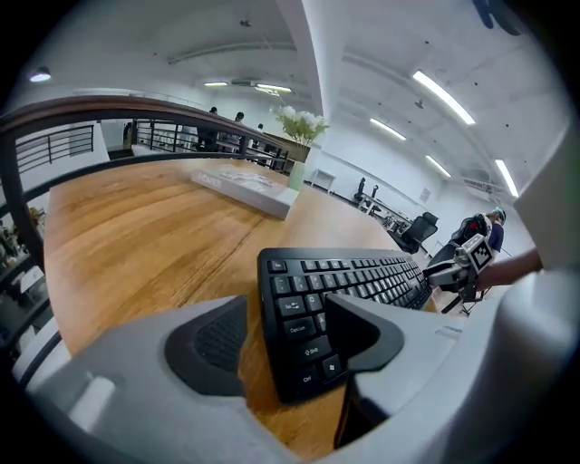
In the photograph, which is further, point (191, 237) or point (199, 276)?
point (191, 237)

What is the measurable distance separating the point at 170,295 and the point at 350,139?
19.525 feet

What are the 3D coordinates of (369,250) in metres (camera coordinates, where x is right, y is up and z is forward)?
(0.147, -0.037, 0.227)

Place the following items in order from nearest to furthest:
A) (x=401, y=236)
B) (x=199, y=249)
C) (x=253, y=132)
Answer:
(x=199, y=249) < (x=253, y=132) < (x=401, y=236)

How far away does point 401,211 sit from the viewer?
15.056ft

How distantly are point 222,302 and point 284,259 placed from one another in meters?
0.08

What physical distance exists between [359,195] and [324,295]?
18.244ft

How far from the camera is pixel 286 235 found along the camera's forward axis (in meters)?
0.27

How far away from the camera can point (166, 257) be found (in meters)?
0.13

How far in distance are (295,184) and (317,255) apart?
0.37 meters

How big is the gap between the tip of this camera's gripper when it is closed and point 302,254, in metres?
0.05

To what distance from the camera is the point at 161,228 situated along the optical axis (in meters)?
0.15

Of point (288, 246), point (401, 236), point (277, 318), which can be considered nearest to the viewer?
point (277, 318)

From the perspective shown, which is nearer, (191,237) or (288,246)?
(191,237)

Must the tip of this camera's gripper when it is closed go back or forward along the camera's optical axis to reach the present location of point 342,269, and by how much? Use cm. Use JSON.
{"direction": "forward", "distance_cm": 5.6}

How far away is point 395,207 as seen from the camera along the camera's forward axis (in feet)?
15.13

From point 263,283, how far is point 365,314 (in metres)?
0.09

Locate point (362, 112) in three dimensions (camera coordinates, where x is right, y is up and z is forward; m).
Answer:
(2.454, 3.961, 3.406)

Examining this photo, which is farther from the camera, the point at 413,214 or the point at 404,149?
the point at 413,214

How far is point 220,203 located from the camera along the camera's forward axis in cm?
27.3

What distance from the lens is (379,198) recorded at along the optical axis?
4.75 meters

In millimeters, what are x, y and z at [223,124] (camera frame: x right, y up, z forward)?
(-384, 623, 637)

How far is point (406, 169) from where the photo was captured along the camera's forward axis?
3977 mm

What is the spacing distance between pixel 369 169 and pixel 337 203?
5136 millimetres

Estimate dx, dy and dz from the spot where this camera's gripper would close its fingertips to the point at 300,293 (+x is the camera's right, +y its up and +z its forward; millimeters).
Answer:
(3, -6, 12)

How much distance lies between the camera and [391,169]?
13.724ft

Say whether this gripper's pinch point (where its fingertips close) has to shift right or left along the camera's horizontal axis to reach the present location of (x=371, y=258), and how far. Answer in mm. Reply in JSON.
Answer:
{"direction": "right", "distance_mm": 131}
